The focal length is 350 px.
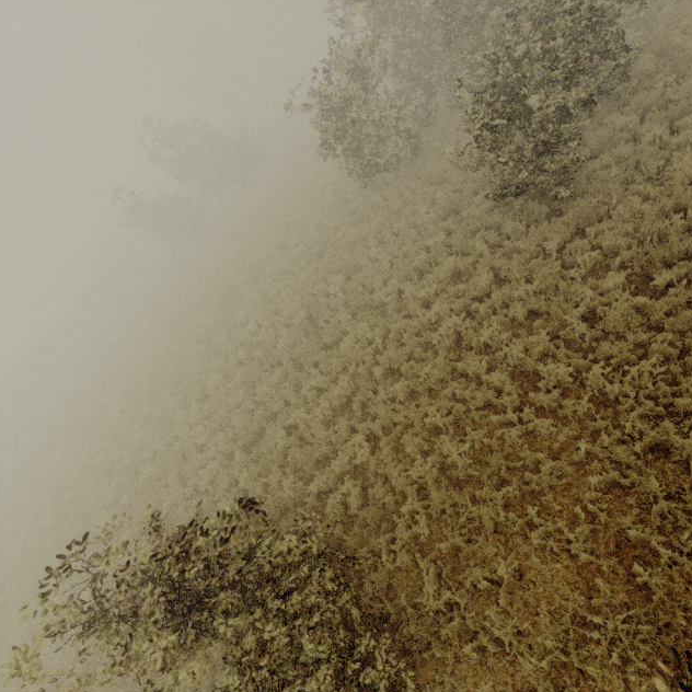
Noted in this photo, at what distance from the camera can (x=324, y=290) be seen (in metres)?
13.3

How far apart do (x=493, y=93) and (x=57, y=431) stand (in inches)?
1030

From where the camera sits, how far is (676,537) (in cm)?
508

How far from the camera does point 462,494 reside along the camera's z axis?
6.93 metres

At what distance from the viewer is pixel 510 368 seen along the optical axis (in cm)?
787

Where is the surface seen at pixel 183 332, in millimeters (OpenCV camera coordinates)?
(-8492, -715, 18289)

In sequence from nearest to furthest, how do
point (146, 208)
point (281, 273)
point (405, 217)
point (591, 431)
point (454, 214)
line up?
point (591, 431) < point (454, 214) < point (405, 217) < point (281, 273) < point (146, 208)

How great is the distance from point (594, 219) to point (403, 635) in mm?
9860

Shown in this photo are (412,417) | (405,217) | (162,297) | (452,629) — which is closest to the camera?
(452,629)

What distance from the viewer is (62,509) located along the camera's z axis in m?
14.3

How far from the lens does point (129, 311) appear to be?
2539 centimetres

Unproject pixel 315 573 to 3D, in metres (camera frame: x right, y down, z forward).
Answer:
(-0.46, 3.45, 5.32)

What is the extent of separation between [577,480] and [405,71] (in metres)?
15.7

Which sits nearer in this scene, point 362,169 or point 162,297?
point 362,169

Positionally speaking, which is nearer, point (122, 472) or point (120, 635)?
point (120, 635)

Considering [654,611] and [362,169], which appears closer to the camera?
[654,611]

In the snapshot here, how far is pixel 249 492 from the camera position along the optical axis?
31.2 ft

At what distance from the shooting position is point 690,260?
7125 millimetres

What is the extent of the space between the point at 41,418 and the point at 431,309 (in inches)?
1050

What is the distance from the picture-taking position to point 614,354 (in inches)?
264

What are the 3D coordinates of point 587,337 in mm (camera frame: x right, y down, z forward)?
(4874, -165, 7084)
